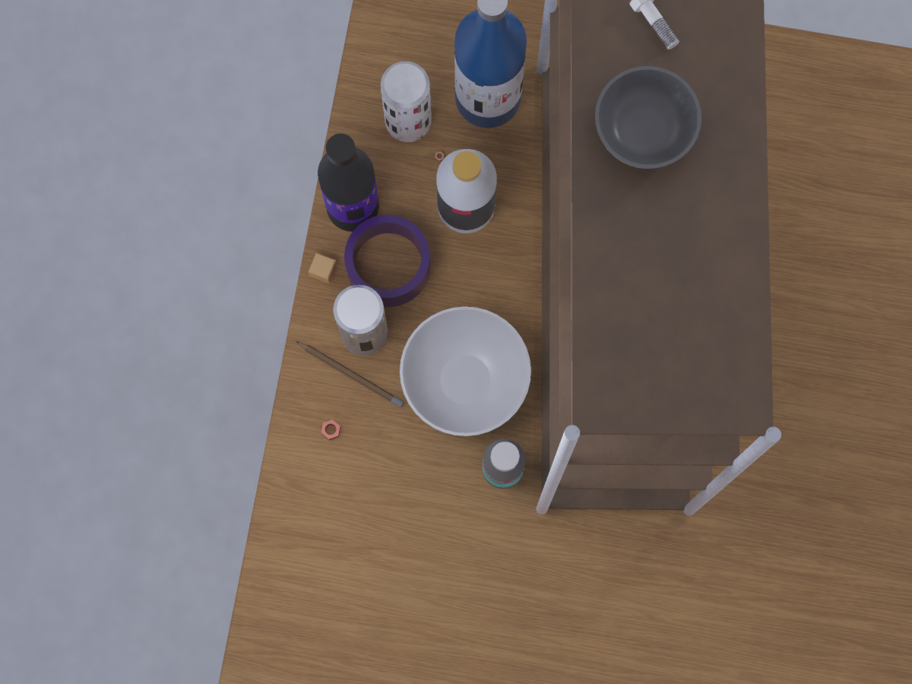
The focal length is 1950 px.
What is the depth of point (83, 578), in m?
3.061
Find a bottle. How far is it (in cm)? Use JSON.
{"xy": [347, 183], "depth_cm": 204.3}
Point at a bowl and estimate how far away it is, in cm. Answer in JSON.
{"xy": [465, 371], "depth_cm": 216.9}
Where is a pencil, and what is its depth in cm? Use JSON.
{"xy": [351, 375], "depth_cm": 216.5}
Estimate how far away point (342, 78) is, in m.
2.238
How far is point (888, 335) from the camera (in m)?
2.180
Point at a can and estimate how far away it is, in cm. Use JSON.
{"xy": [361, 319], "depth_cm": 204.8}
